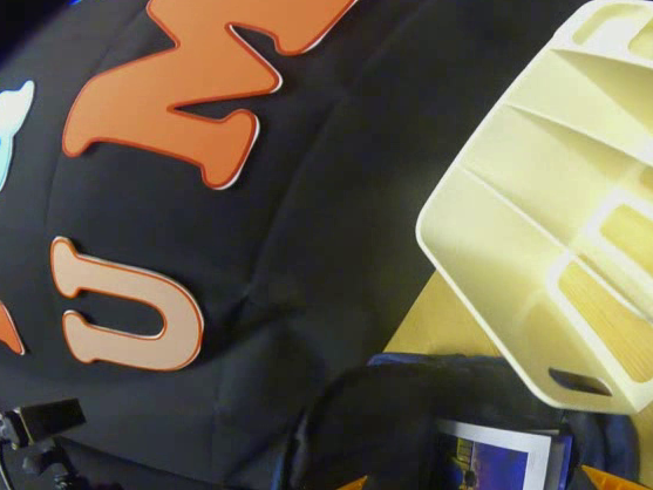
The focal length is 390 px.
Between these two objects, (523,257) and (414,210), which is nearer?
(523,257)

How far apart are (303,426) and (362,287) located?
17.14 inches

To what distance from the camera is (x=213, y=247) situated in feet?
1.794

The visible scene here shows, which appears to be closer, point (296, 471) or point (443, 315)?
point (296, 471)

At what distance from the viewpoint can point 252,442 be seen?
0.745 m

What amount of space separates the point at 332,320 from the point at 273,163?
33.0 centimetres

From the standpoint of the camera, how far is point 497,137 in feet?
1.017

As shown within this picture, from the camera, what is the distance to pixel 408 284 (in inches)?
25.68

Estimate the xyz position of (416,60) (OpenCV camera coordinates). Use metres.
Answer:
(0.092, -0.285, 0.444)

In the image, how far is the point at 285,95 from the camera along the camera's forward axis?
453 millimetres

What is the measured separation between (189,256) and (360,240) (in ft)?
0.872

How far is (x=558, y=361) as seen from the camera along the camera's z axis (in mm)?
239

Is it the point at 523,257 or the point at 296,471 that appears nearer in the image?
the point at 296,471

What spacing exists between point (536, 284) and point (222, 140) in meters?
0.436

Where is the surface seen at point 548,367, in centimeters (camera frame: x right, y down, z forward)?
(15.6, 9.8, 22.1)

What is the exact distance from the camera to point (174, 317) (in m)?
0.593

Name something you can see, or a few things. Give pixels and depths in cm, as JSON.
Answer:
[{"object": "open schoolbag", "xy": [597, 441], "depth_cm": 19.1}, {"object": "bookshelf", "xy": [632, 206], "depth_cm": 29.0}]

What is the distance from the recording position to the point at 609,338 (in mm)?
265
